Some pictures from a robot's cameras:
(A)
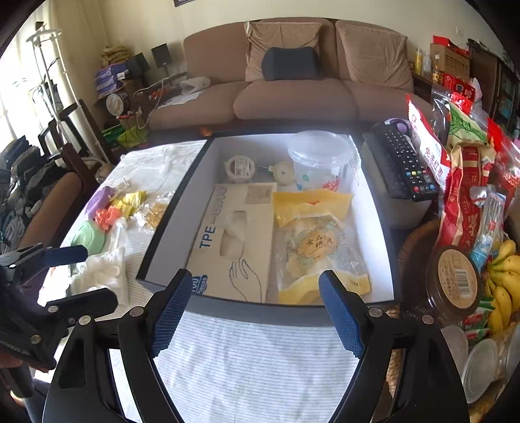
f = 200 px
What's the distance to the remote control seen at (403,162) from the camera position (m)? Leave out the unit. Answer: 0.246
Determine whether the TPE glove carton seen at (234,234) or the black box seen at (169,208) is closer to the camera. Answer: black box
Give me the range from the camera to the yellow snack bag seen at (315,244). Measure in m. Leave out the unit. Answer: 0.284
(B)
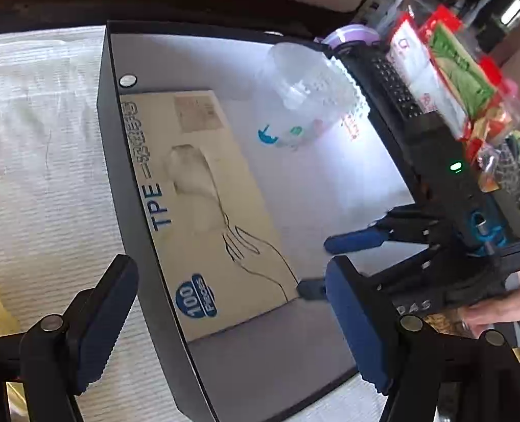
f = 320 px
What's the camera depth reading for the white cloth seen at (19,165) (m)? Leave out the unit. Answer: 0.247
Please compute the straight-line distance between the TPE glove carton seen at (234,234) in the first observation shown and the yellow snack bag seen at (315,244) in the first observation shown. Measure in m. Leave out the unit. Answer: 0.133
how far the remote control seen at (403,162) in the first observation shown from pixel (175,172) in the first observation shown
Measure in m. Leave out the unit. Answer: 0.541
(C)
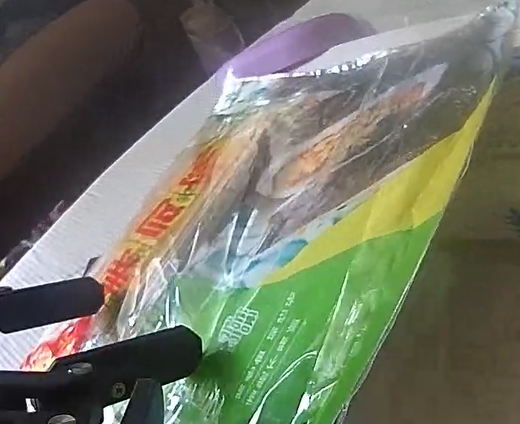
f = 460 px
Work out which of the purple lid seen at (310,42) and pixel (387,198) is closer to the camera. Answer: pixel (387,198)
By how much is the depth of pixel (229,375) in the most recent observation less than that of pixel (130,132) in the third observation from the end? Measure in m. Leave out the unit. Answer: 1.076
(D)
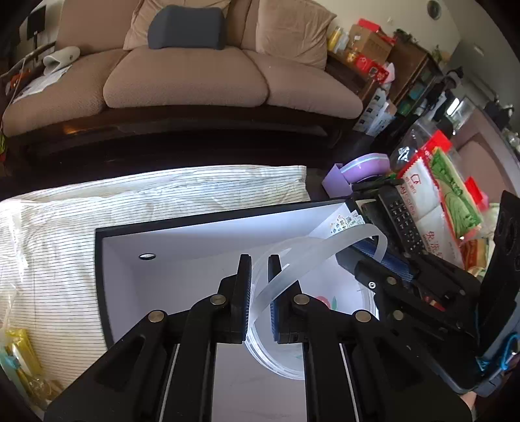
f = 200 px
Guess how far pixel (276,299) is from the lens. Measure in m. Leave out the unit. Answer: 0.089
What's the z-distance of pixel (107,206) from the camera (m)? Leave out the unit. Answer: 0.235
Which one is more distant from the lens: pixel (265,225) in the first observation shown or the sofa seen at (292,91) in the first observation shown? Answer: sofa seen at (292,91) in the first observation shown
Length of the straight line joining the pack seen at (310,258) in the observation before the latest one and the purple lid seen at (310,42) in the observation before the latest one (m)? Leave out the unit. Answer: 0.188
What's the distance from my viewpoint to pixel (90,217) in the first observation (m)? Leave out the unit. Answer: 0.442
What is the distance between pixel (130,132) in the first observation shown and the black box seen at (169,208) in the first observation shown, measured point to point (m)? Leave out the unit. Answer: 1.389
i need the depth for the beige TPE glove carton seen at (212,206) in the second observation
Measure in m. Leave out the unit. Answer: 0.305
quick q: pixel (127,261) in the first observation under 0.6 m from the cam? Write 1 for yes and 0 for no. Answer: 1
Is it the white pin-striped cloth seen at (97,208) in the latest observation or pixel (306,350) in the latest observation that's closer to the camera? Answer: pixel (306,350) in the latest observation
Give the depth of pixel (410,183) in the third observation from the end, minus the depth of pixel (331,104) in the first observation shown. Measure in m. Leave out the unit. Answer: -0.502
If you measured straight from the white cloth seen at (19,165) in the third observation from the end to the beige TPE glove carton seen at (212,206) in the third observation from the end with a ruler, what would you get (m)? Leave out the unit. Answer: 0.206
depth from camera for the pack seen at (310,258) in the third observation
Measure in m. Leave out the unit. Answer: 0.141
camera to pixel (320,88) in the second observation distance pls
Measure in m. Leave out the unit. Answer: 0.325
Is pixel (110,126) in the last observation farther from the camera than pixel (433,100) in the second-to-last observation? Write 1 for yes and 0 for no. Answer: 1
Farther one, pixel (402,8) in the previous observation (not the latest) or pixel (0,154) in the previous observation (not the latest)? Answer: pixel (0,154) in the previous observation (not the latest)
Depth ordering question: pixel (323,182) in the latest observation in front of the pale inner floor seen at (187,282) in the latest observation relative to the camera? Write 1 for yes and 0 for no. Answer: 0
